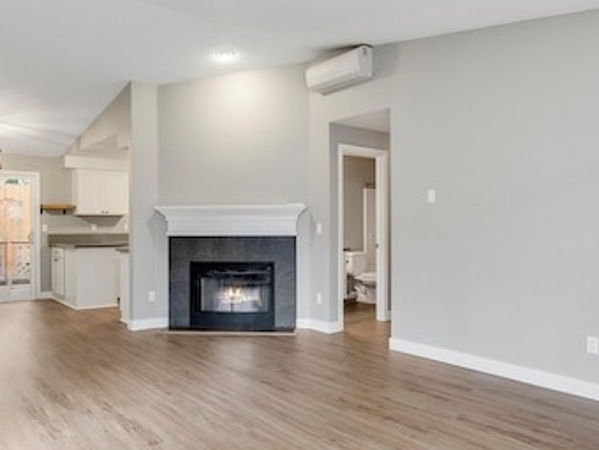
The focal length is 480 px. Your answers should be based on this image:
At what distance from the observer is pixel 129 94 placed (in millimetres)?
5623

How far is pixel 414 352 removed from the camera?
4.24 meters

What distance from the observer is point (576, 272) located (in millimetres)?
3254

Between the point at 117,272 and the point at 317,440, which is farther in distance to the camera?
the point at 117,272

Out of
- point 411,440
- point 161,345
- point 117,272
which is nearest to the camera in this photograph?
point 411,440

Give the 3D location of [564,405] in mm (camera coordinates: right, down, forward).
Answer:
(1761, 1192, 3073)

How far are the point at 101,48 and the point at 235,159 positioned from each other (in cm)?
170

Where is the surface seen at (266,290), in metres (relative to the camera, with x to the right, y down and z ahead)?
(-0.35, 0.73, 5.32)

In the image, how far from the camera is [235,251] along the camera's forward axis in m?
5.34

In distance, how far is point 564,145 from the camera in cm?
332

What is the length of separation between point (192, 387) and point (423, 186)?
250 cm

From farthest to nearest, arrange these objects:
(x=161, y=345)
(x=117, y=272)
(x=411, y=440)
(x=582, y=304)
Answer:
(x=117, y=272) → (x=161, y=345) → (x=582, y=304) → (x=411, y=440)

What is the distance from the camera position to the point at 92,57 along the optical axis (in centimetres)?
471

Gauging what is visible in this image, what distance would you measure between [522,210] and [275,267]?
266 cm

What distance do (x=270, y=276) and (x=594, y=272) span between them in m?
3.16

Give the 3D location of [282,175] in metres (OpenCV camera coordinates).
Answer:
(-0.17, -0.54, 5.32)

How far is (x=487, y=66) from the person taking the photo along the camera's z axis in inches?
147

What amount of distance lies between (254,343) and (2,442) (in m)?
2.39

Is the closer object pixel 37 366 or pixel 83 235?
pixel 37 366

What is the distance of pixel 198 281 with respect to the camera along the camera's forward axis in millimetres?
5427

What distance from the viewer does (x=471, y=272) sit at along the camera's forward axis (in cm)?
384

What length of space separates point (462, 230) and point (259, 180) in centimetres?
239

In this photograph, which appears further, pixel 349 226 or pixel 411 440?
pixel 349 226
